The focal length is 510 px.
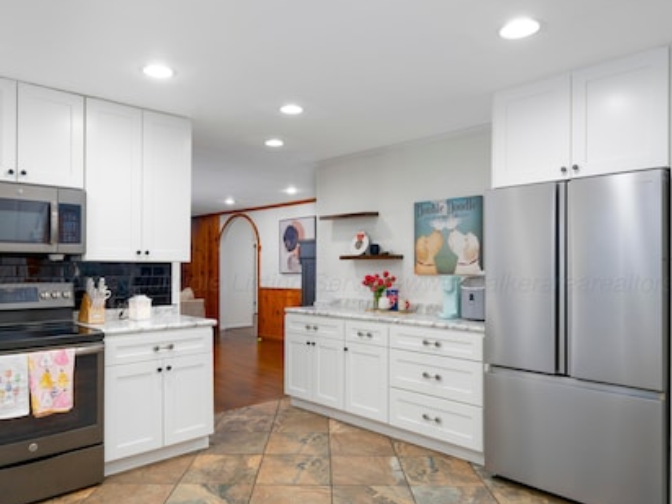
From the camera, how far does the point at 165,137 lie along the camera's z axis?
3.61 meters

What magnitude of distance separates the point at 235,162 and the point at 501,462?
3726mm

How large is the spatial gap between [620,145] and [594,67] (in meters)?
0.46

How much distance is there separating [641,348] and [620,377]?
181mm

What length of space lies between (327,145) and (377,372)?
6.70 feet

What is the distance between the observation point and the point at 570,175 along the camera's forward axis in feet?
9.57

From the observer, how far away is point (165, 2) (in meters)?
2.14

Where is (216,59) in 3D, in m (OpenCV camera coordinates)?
(-0.63, -1.00, 2.72)

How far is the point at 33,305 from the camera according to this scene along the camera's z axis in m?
3.06

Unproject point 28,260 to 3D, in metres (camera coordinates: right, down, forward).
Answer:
(-1.93, 0.05, 3.14)

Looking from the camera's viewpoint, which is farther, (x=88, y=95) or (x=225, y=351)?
(x=225, y=351)

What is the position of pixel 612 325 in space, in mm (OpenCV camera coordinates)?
(1389, 376, 2634)

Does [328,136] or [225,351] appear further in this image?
[225,351]

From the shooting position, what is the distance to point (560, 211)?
2.85 meters

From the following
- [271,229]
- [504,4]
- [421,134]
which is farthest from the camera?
[271,229]

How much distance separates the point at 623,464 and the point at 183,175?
3.22 meters

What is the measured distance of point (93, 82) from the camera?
9.87ft

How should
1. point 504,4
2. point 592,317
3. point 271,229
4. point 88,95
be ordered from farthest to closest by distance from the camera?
point 271,229, point 88,95, point 592,317, point 504,4

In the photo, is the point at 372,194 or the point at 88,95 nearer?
the point at 88,95

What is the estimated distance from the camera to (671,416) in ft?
8.31

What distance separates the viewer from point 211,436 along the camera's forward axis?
12.0ft

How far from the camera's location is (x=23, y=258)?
312 centimetres

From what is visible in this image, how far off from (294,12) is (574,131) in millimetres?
1667
